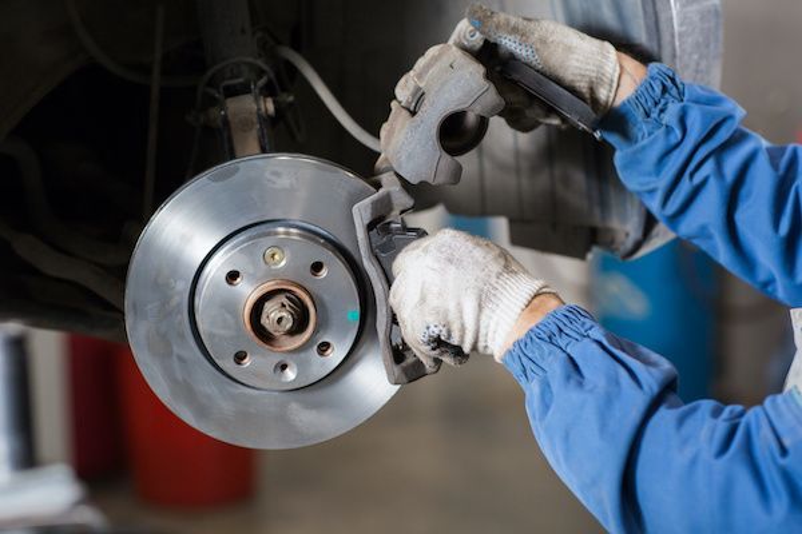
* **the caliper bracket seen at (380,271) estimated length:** 0.2 m
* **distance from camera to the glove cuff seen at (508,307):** 1.4 m
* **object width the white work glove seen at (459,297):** 0.1 m
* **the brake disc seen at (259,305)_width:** 0.3 m
